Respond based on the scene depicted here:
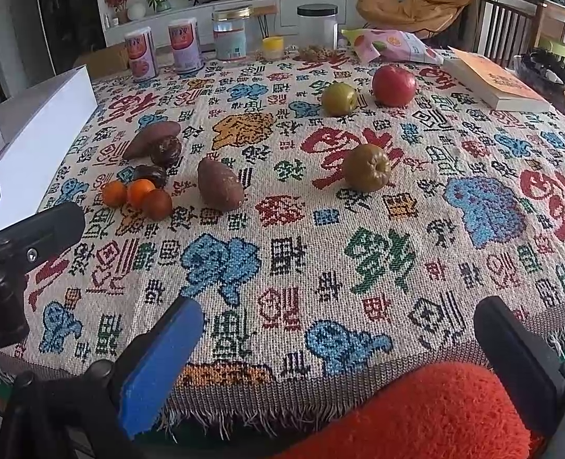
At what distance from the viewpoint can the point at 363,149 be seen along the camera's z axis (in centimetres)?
29.9

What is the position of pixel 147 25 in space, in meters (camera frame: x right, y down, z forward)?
(-1.381, -1.867, 2.414)

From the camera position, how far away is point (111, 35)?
7.985 feet

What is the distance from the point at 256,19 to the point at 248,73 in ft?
7.803

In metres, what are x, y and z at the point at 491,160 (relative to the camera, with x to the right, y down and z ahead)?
(0.261, -0.085, 0.337)

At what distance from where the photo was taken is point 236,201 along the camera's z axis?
300mm

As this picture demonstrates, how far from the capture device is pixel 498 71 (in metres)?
0.491

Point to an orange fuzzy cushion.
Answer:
(384,447)

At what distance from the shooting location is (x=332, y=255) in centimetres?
27.2

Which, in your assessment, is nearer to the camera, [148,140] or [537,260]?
[537,260]

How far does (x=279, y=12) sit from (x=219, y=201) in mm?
2808

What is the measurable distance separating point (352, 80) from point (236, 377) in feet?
1.681

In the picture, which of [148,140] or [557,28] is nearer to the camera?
[148,140]

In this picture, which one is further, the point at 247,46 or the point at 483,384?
the point at 247,46

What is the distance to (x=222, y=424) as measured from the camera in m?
0.198

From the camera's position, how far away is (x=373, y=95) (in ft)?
1.553

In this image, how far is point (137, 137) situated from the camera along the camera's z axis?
15.51 inches

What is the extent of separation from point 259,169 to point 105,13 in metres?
3.350
